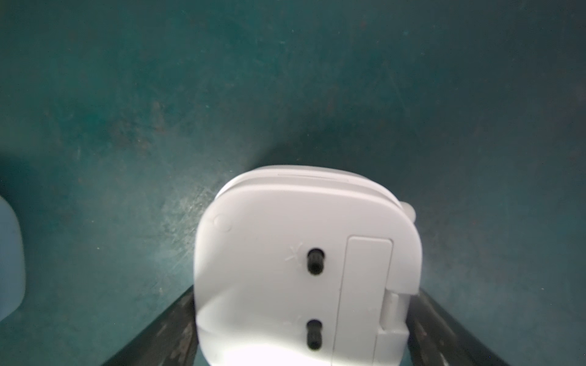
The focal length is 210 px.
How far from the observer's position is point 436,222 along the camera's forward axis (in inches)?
4.52

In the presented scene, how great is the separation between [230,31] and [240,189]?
78 mm

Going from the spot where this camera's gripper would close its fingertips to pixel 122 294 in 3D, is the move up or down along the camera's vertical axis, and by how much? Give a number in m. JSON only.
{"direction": "down", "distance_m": 0.021}

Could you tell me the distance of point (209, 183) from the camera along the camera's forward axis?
118 millimetres

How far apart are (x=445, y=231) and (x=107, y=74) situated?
20.0cm

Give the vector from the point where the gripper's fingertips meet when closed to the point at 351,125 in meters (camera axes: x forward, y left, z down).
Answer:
(0.012, -0.028, -0.077)

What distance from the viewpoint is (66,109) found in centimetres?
11.3

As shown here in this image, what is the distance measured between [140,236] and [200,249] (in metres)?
0.080

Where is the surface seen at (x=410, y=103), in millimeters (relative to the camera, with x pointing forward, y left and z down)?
(103, -57, -36)

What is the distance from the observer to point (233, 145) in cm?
11.2

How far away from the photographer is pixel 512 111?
10.3cm

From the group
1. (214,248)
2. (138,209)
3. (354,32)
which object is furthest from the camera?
(138,209)

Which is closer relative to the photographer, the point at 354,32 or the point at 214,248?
the point at 214,248

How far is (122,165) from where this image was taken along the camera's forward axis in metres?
0.118

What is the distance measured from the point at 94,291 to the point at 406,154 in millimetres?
212

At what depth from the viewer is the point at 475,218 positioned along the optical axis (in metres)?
0.114

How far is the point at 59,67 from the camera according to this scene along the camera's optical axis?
0.109 m

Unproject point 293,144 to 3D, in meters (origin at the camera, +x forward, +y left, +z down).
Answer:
(0.110, 0.002, -0.018)

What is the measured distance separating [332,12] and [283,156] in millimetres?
68

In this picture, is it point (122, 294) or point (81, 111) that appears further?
point (122, 294)

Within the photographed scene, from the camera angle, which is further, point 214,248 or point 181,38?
point 181,38

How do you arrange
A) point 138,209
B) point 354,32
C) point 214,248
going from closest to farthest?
point 214,248, point 354,32, point 138,209

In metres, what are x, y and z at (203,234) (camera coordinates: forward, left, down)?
(0.075, 0.034, 0.018)

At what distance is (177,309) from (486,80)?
170 mm

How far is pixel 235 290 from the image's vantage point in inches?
3.06

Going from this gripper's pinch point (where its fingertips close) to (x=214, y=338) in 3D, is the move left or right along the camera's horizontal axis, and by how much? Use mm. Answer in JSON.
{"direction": "left", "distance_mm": 33}

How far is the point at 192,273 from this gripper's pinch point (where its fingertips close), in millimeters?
76
